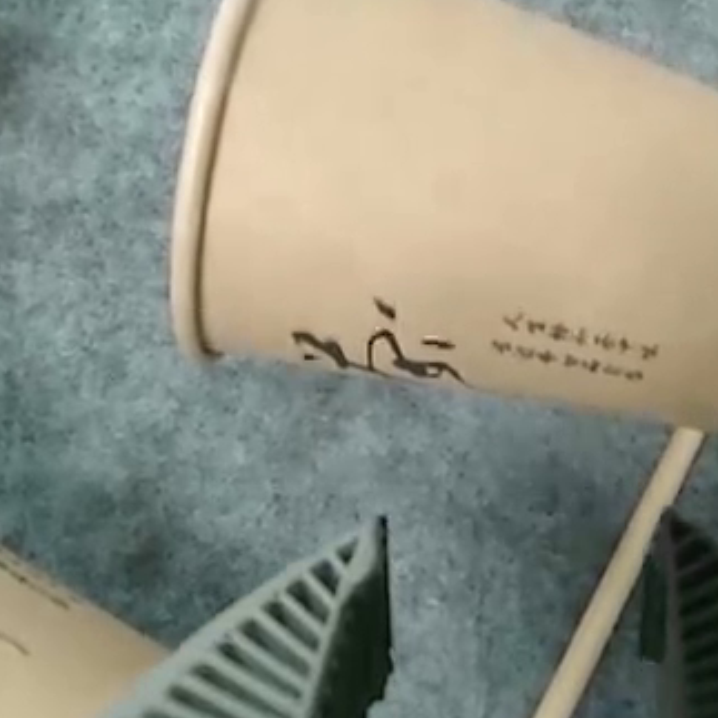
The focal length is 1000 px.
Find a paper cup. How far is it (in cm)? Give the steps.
Pixel: (501, 205)
Opposite edges: (434, 380), (553, 23)
Size in the image = sqrt((553 - 434)^2 + (380 - 23)^2) = 376 px
Real size: about 5.6 cm
Depth = focal length * real size / size in the image = 1000 * 5.6 / 376 = 14.9 cm
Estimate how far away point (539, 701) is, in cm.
17.8
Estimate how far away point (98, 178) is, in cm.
20.5
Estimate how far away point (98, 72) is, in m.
0.212
